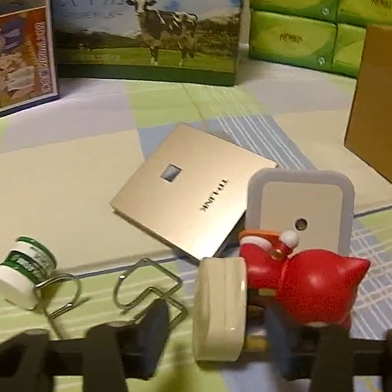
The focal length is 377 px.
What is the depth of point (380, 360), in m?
0.09
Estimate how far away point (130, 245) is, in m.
0.24
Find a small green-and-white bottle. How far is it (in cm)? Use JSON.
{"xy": [25, 270], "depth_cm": 18.6}
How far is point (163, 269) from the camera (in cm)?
22.8
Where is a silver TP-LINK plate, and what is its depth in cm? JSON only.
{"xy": [189, 194], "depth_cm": 25.0}
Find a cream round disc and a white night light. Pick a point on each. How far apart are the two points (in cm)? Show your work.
Cream round disc: pixel (220, 308), depth ≈ 16.4 cm
White night light: pixel (300, 205), depth ≈ 21.4 cm
Difference in the image plane ≈ 6.6 cm
Depth difference = 21.4 − 16.4 = 5.0 cm
Distance = √(difference in the image plane² + depth difference²) = √(6.6² + 5.0²) = 8.3 cm
